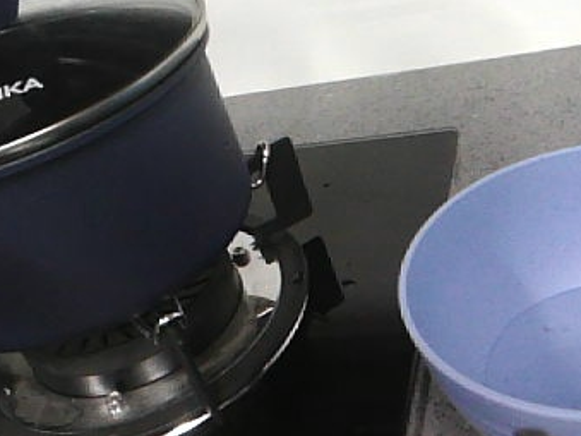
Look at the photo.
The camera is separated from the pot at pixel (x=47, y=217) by 312 millimetres.
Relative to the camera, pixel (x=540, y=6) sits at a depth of 574 millimetres.
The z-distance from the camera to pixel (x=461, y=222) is 338 millimetres.
